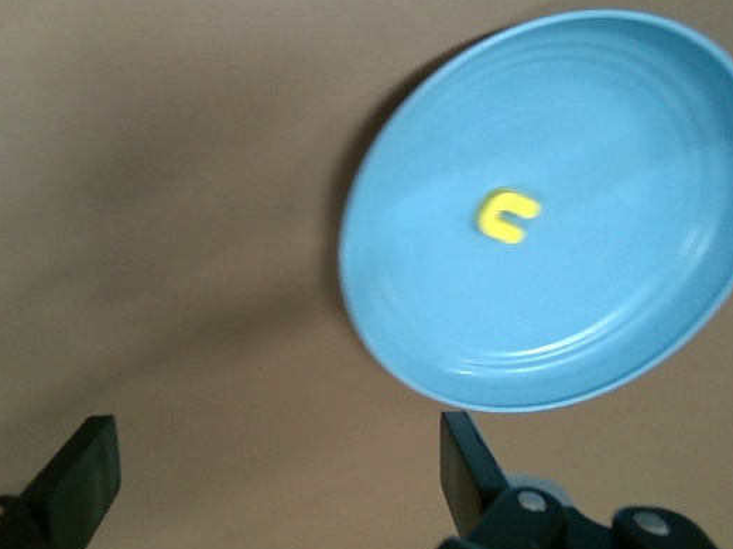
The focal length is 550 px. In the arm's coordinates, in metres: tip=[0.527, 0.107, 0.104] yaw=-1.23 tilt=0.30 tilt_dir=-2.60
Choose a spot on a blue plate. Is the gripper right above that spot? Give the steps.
Blue plate: pixel (554, 212)
Going straight down, the gripper lands at: (277, 257)
Gap right in the picture ≈ 0.134 m
Gap up in the picture ≈ 0.019 m
Picture right, in the arm's axes = (cos(yaw), sin(yaw)) = (cos(-1.23), sin(-1.23)) = (0.334, -0.942)
Picture up, in the arm's axes = (-sin(yaw), cos(yaw)) = (0.942, 0.334)
Move = gap right × picture right + gap up × picture up = 0.134 × (0.334, -0.942) + 0.019 × (0.942, 0.334) = (0.063, -0.120) m
Goal = tip + move = (0.527, 0.107) + (0.063, -0.120) = (0.590, -0.013) m
Distance to move = √(0.063² + (-0.120)²) = 0.136 m
Lined up (within 0.02 m)? 0.136 ≥ 0.02, so no
